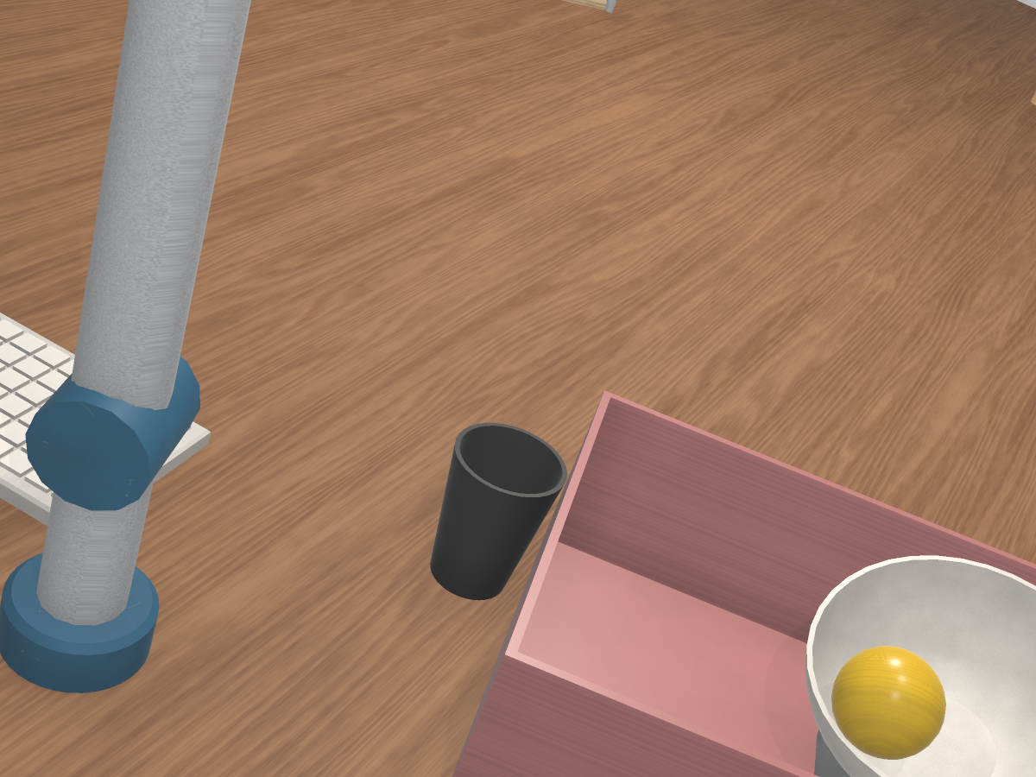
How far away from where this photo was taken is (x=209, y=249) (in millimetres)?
1101

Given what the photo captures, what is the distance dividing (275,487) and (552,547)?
9.33 inches

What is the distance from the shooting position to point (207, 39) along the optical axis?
0.54m

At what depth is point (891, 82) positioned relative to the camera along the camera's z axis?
210.0 cm

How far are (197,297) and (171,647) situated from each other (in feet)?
1.17

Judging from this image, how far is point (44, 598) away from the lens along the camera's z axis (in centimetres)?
69.7

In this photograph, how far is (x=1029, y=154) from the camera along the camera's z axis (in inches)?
79.28

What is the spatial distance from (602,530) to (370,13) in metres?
0.94

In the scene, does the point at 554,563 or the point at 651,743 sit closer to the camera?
the point at 651,743

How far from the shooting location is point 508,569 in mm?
850

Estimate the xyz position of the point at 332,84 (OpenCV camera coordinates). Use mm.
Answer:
(-190, -313, 1446)

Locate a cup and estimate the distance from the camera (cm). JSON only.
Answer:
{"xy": [489, 513], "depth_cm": 81.2}

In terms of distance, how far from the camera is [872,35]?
7.530 feet

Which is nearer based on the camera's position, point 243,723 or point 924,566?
point 243,723

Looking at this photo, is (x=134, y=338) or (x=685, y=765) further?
(x=685, y=765)

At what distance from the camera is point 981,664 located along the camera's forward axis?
0.82m

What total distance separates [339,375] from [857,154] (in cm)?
98.6

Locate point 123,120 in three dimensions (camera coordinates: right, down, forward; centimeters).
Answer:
(-15.7, -10.7, 56.1)
